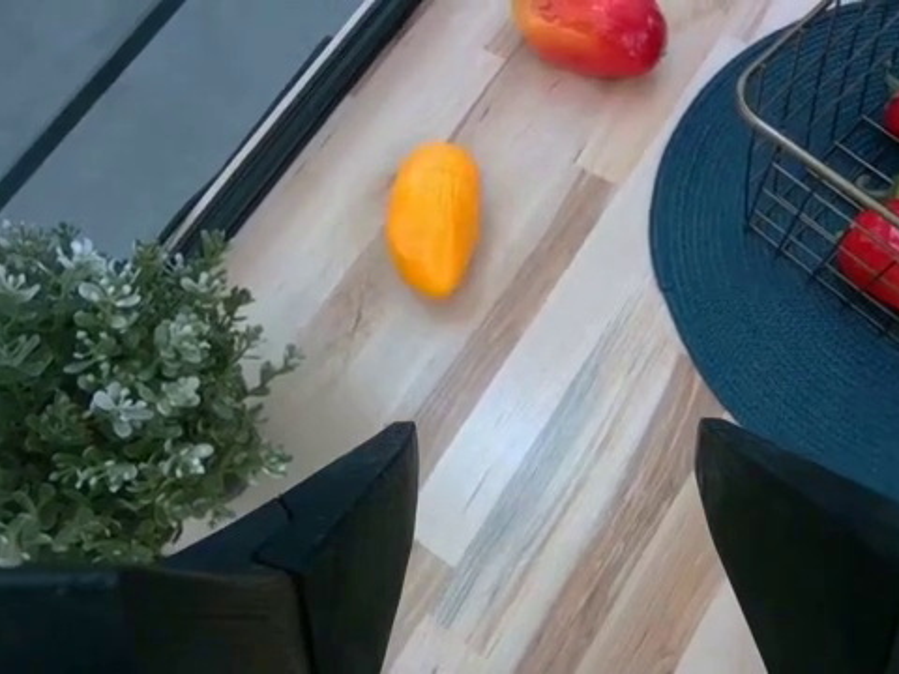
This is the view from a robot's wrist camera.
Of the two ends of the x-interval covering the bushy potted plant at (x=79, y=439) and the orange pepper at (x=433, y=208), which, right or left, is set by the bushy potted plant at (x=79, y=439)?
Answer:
left
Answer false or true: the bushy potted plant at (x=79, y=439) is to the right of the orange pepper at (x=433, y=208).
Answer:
false
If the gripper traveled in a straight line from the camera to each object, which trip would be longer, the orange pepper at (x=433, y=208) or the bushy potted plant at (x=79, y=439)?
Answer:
the orange pepper
